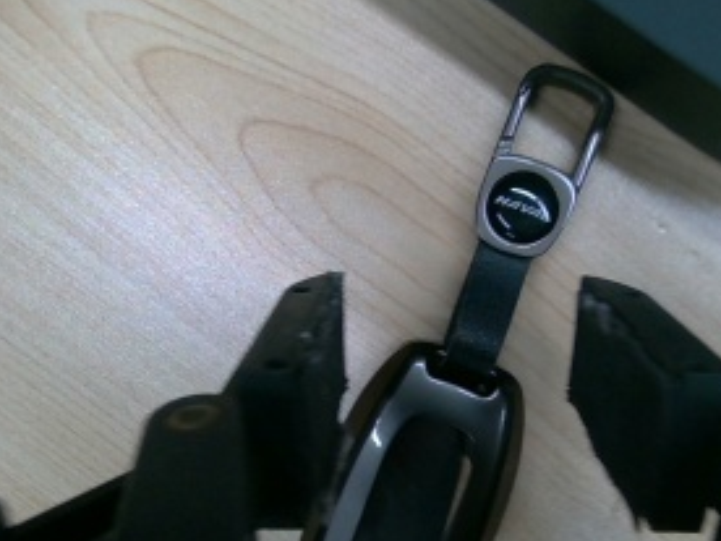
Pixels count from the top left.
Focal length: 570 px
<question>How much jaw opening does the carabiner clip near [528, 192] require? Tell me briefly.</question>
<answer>Close to 0.021 m.</answer>
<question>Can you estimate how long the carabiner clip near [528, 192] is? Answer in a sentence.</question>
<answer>That's around 0.043 m.</answer>
